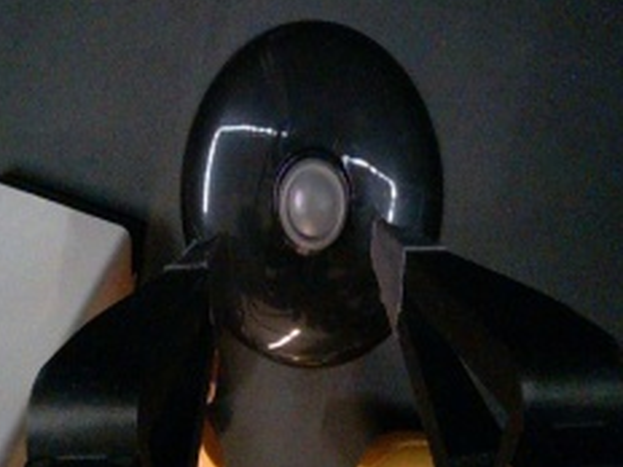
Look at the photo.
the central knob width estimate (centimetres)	3
